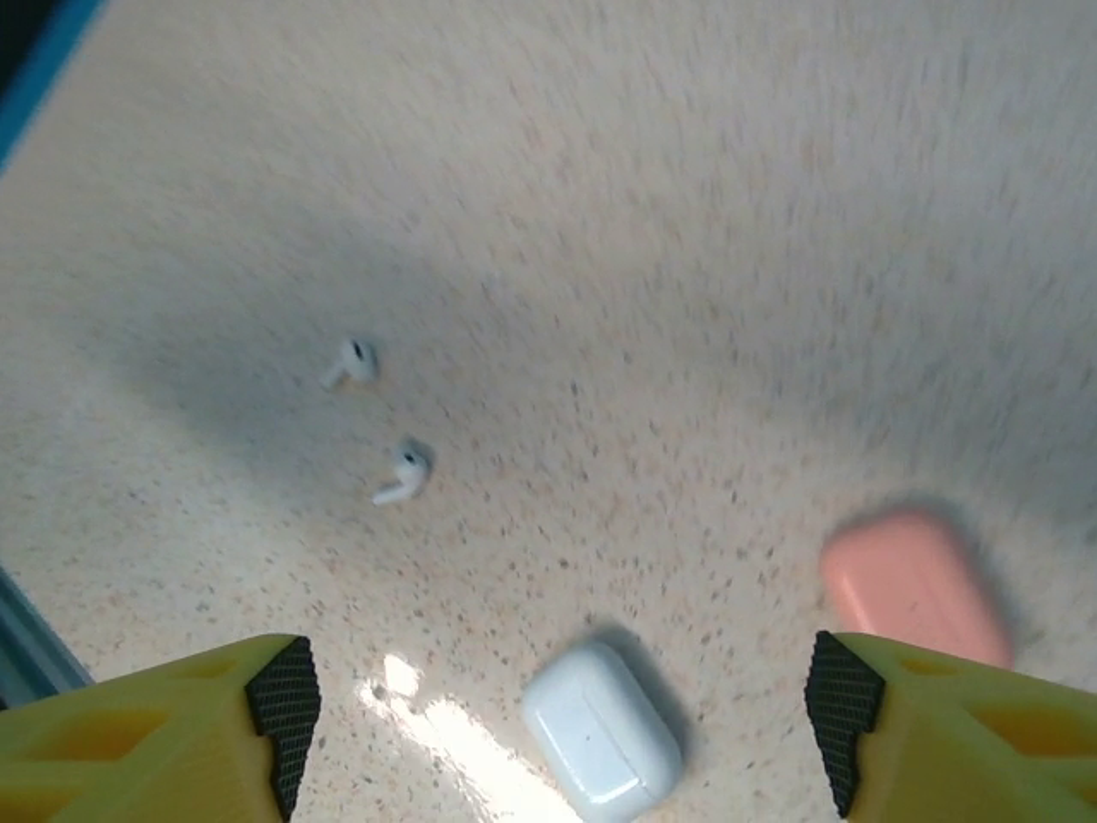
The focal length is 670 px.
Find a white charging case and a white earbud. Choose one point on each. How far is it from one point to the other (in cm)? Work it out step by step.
White charging case: pixel (611, 753), depth ≈ 23.1 cm
White earbud: pixel (413, 463), depth ≈ 30.0 cm
Offset across the image ≈ 12.6 cm
Depth offset = 30.0 - 23.1 = 6.9 cm
Straight-line distance = √(offset across the image² + depth offset²) = √(12.6² + 6.9²) = 14.4 cm
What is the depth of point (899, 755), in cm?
7.1
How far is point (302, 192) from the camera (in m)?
0.388
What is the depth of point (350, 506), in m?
0.321
